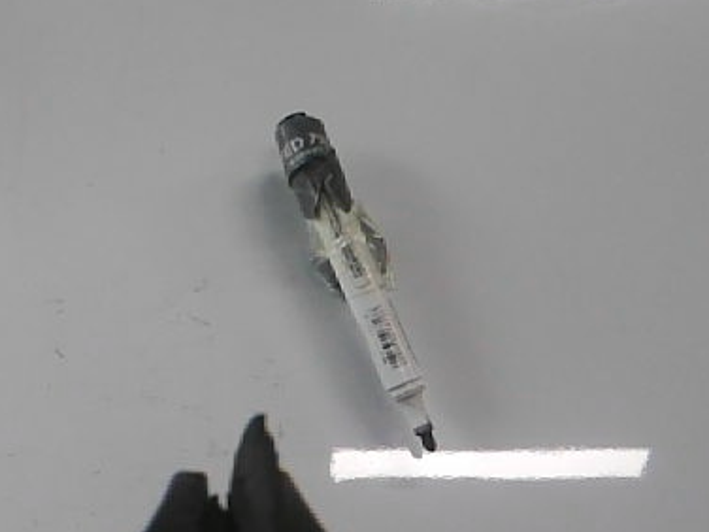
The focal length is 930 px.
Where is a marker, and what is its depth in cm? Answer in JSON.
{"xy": [349, 246], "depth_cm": 34.1}
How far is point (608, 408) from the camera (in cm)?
34.7
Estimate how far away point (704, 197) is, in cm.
36.4
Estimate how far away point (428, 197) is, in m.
0.37
